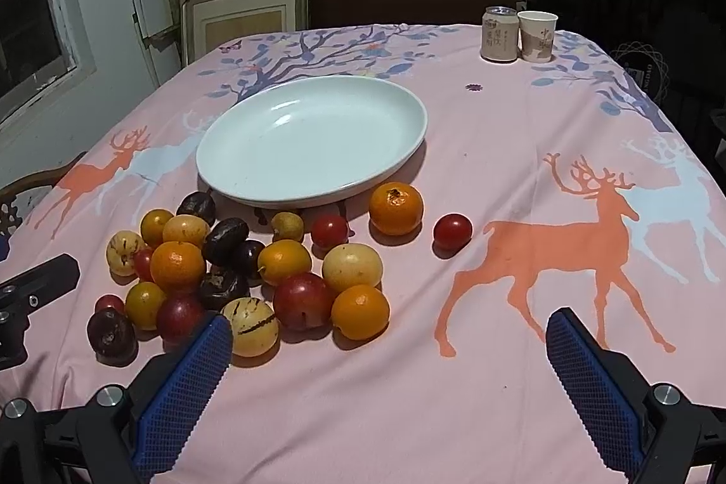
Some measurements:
Question: Scanning the image from right to left, is the orange at (359, 313) passed before the paper cup?
Answer: No

Question: Compared with the small red tomato at (454, 230), does the orange at (359, 313) have more room between it and the photo's top edge?
Answer: Yes

Question: Viewed in portrait after an anticlockwise quarter-turn, does the paper cup lie toward the bottom or top?
Answer: Top

Question: Under the rule 'ignore the paper cup unless it is the farther of it and the small red tomato at (454, 230) from the lens', is the paper cup ignored?
Answer: No

